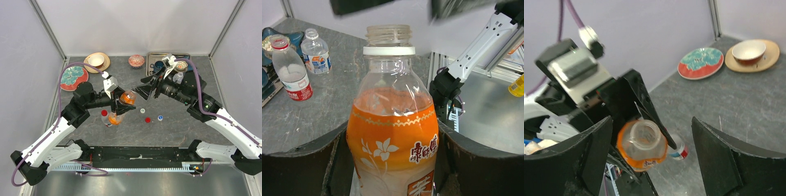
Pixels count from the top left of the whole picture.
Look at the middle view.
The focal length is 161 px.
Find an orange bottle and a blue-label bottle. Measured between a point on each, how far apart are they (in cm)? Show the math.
Orange bottle: pixel (392, 139), depth ≈ 8.1 cm
Blue-label bottle: pixel (316, 51), depth ≈ 43.9 cm
Offset across the image ≈ 26.5 cm
Depth offset = 43.9 - 8.1 = 35.8 cm
Distance = √(offset across the image² + depth offset²) = √(26.5² + 35.8²) = 44.5 cm
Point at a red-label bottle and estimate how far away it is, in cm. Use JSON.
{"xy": [291, 71], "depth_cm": 37.8}
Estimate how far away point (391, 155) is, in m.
0.082
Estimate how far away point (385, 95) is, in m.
0.087
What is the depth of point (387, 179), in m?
0.090
